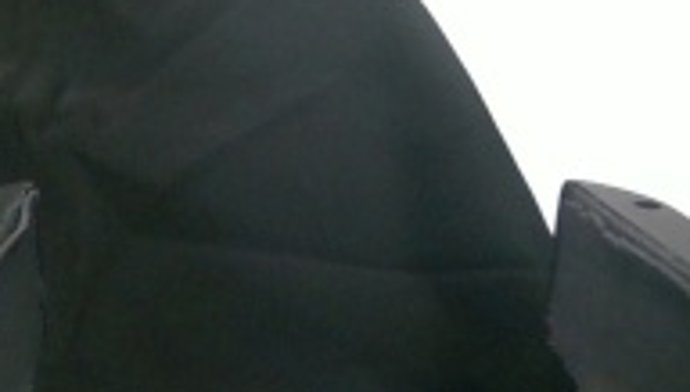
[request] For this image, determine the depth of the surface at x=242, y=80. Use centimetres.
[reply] Roughly 16.4 cm from the viewpoint.
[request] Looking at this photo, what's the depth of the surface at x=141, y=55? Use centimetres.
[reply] Estimated at 16.7 cm.
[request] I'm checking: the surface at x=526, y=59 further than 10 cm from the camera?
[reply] Yes
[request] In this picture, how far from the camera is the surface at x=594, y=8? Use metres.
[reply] It's about 0.173 m away.
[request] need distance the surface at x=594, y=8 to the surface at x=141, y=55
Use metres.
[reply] Approximately 0.097 m.
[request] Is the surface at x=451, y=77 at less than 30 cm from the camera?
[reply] Yes
